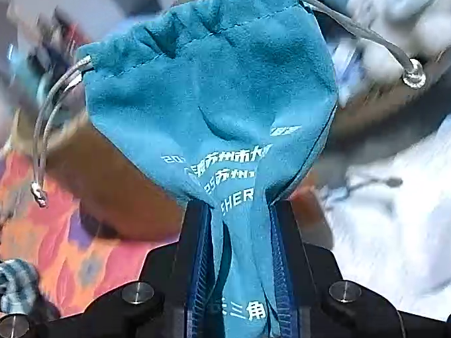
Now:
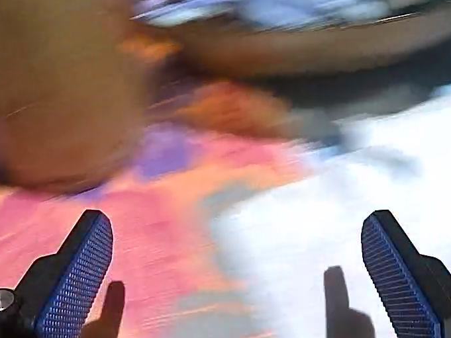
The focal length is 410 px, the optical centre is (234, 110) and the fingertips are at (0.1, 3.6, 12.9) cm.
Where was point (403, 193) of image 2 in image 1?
[386, 230]
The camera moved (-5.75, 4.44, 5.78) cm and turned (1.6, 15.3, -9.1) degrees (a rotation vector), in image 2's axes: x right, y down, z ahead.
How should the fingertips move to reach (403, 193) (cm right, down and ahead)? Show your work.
Match in image 1: (386, 230)
Lens distortion: large, but it mostly cancels out here
With the camera's turn undone = (386, 230) rotated by (-1.6, -15.3, 9.1) degrees = (251, 249)
Parallax in x = 251 − 403 = -152 px
Pixels from centre = 251 − 234 = 17 px
Depth = (focal length × move right − pixels from centre × move ahead) / parallax = (410 × (-5.75) − 17 × 5.78) / (-152) = (-2357.5 − 98.26) / (-152) = -2455.76 / (-152) = 16.2 cm
Right of the camera ≈ 7.2 cm
Down from the camera ≈ 3.6 cm
Offset = (right, down, depth) − fingertips = (7.2, 3.6, 16.2) − (0.1, 3.6, 12.9) = (7.1, 0.0, 3.3) cm
Is that point where the fingertips would close? no
